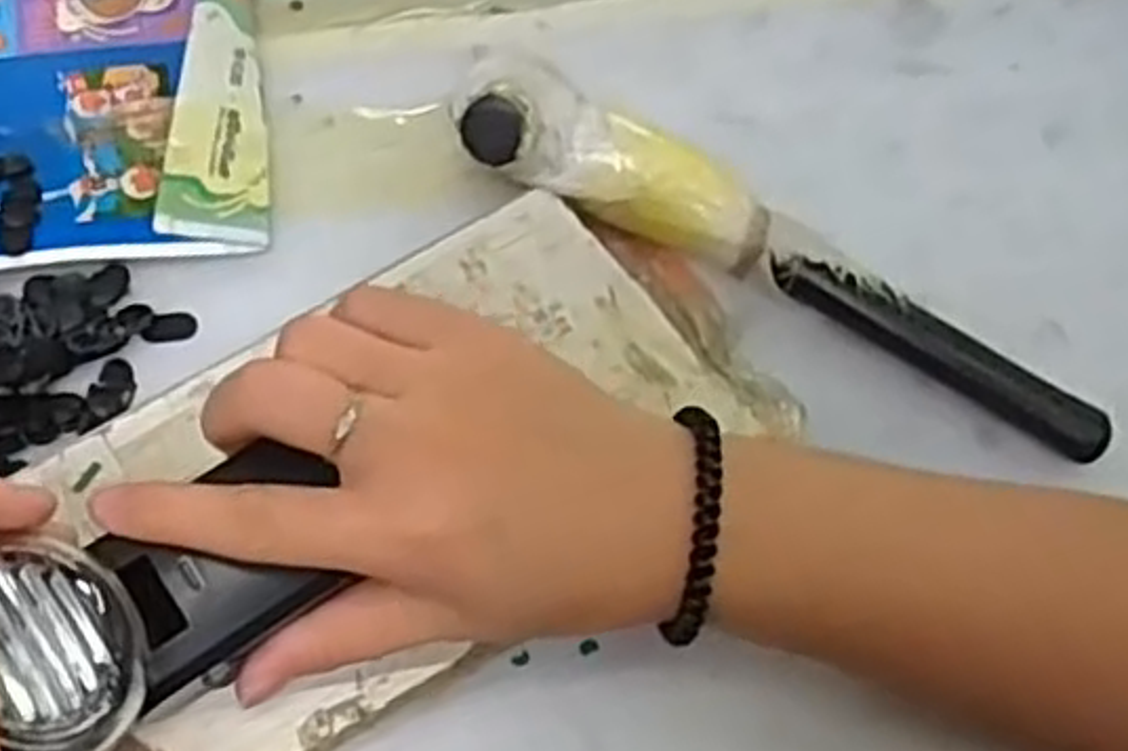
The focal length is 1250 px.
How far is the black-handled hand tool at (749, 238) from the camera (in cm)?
39.5
